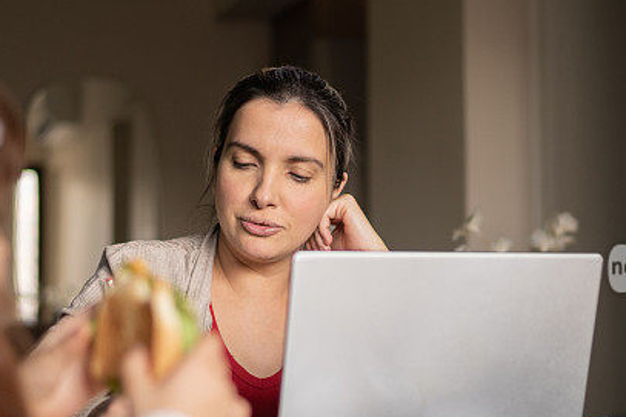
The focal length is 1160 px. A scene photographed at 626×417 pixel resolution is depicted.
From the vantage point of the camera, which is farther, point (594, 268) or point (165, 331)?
point (594, 268)

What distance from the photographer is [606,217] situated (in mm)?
3208

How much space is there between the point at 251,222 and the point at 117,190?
311 centimetres

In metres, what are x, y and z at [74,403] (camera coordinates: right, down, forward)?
(-0.20, 0.17, 0.99)

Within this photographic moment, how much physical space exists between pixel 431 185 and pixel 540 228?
38 cm

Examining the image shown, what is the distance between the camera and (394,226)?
12.0 feet

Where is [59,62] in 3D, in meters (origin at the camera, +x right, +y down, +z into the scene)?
(-1.08, -0.62, 4.98)

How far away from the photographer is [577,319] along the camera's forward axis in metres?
1.20

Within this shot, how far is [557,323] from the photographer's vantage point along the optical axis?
1193 mm

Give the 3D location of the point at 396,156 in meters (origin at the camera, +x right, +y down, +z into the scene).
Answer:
(0.26, -0.16, 3.66)

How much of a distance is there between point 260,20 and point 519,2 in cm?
226

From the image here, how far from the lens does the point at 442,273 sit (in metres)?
1.12

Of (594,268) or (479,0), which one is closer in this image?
(594,268)

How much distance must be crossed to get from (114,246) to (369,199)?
84.1 inches

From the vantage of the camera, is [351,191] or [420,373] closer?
[420,373]

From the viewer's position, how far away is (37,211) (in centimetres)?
481

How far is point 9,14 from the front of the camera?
4.96 meters

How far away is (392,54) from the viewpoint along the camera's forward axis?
12.2 feet

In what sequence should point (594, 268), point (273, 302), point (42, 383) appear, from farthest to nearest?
point (273, 302) > point (594, 268) > point (42, 383)

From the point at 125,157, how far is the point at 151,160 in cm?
11

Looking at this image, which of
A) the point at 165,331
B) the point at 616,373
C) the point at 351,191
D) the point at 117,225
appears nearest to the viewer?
the point at 165,331

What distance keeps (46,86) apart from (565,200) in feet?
8.42

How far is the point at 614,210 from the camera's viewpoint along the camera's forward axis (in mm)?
3218
